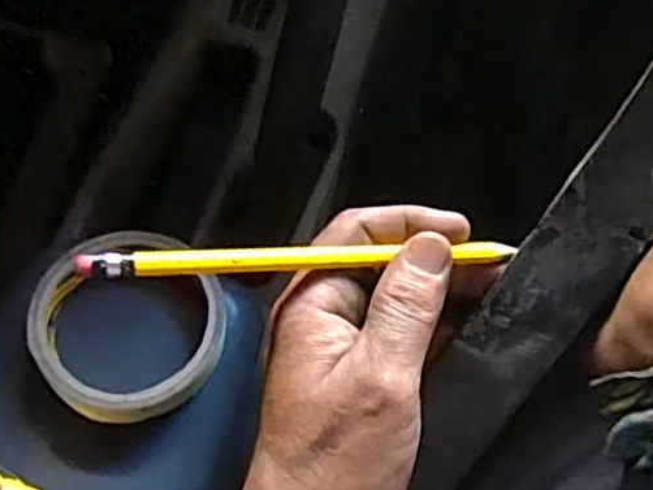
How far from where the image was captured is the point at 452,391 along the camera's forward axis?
1.093 feet

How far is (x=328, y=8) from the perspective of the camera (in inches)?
14.92

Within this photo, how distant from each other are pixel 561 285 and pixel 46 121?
0.543 m

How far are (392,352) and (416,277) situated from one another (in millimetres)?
31

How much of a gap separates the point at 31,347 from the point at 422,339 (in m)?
0.189

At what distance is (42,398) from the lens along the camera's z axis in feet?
1.246

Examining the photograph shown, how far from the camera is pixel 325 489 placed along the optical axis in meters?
0.270

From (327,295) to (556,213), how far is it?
94mm

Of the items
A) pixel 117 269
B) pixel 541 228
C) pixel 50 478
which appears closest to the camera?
pixel 117 269

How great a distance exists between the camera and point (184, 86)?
53.3 cm

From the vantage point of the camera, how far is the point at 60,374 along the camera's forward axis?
36.5 cm

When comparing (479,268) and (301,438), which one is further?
(479,268)

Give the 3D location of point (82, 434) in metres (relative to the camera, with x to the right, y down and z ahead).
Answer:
(-0.112, 0.087, 0.377)

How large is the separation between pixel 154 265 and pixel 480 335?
13.3cm

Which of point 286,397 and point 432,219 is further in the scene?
point 432,219

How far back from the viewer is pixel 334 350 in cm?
28.2

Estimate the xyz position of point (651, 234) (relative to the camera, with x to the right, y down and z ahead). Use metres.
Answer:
(0.120, -0.004, 0.294)

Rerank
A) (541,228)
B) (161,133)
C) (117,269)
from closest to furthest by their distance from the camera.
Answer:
(117,269)
(541,228)
(161,133)

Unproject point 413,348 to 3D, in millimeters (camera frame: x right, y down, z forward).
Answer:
(30, 36, 280)

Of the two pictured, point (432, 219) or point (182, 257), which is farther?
point (432, 219)

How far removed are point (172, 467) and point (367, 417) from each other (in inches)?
5.96

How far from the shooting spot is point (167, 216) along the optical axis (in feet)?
1.714

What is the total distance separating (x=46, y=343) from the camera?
37.9cm
